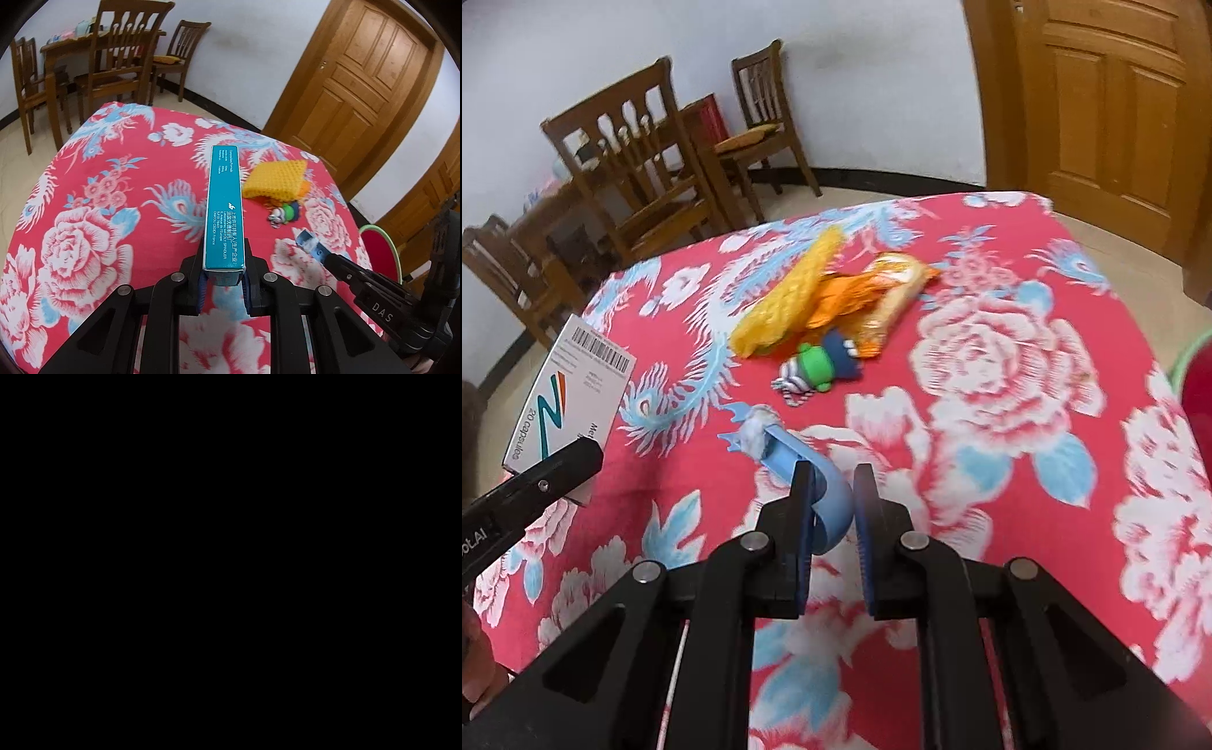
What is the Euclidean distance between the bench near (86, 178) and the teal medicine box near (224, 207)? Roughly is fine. roughly 19 cm
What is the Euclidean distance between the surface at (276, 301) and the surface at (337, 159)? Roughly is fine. roughly 167 cm
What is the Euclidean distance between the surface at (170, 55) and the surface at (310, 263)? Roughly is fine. roughly 205 cm
